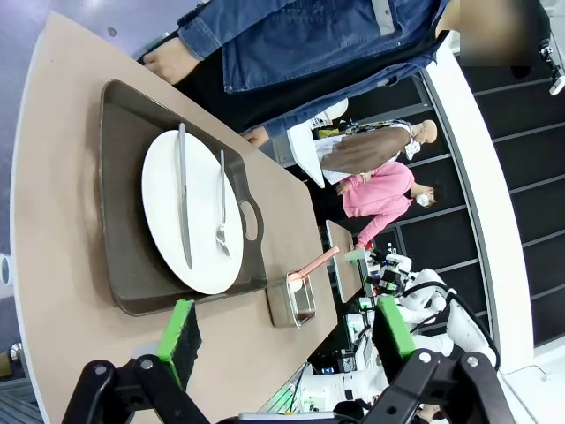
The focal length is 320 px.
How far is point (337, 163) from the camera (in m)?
2.174
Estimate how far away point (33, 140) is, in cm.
24.4
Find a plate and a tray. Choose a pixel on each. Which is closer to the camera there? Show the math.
Plate: pixel (214, 271), depth ≈ 48.2 cm
Tray: pixel (146, 287), depth ≈ 35.6 cm
Depths: 35.6 < 48.2
Answer: tray
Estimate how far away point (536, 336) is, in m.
3.261
